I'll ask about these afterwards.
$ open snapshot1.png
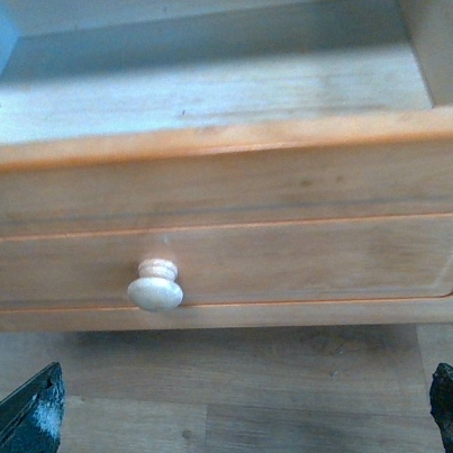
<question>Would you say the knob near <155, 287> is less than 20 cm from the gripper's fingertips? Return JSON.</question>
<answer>{"answer": true}</answer>
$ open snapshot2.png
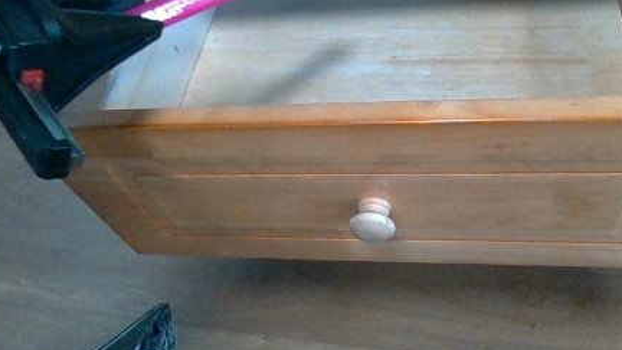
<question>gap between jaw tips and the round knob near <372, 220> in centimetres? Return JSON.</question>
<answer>{"answer_cm": 19.8}</answer>
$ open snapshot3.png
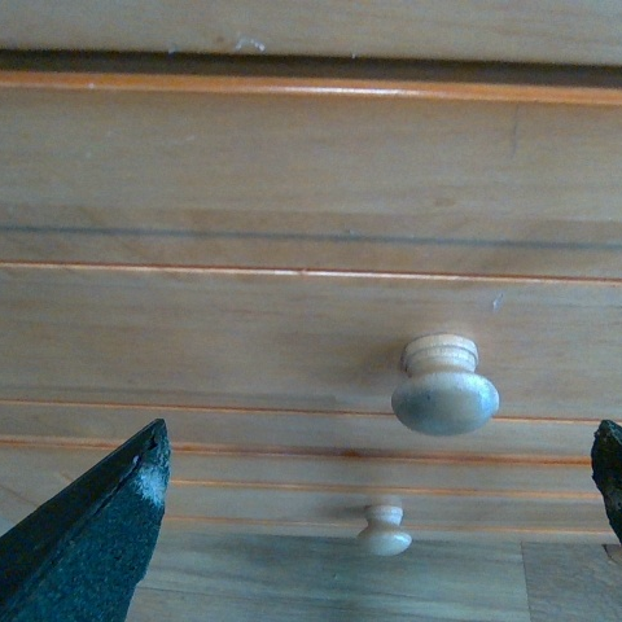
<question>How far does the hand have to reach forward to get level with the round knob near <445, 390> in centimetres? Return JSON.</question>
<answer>{"answer_cm": 1.3}</answer>
